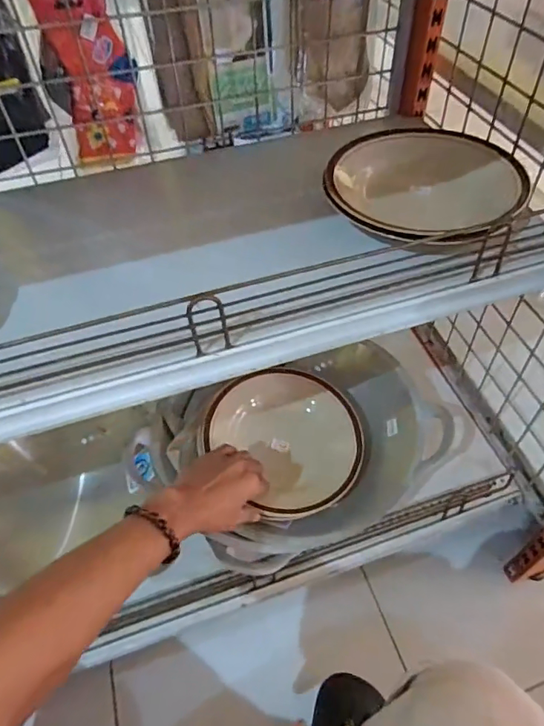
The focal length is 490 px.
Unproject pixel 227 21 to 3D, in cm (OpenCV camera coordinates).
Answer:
(-5.3, -40.4, 58.0)

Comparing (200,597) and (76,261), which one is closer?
(76,261)

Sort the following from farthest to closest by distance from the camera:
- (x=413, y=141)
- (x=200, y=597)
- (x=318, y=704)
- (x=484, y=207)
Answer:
(x=318, y=704), (x=200, y=597), (x=413, y=141), (x=484, y=207)

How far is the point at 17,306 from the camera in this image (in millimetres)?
469

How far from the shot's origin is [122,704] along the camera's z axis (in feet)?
2.256

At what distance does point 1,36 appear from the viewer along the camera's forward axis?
522 millimetres

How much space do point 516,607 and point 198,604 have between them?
51.5cm

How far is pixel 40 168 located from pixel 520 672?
99.4 cm

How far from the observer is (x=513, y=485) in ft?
2.310

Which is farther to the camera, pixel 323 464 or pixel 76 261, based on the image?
pixel 323 464

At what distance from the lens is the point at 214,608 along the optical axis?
0.618 meters

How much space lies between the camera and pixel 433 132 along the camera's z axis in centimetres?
54.1

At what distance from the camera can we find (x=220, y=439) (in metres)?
0.643

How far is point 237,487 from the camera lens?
0.507 m

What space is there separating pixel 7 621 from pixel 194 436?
0.353m

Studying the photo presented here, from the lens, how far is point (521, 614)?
765 mm

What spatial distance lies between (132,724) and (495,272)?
0.741 metres

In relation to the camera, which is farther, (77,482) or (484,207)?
(77,482)

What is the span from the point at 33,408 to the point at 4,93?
383 mm

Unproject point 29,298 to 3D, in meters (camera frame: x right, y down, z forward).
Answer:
(-0.235, -0.062, 0.479)

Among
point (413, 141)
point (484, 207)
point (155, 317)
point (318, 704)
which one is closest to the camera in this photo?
point (155, 317)

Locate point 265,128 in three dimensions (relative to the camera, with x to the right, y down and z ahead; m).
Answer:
(-0.009, -0.322, 0.671)

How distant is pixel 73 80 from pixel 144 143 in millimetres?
112
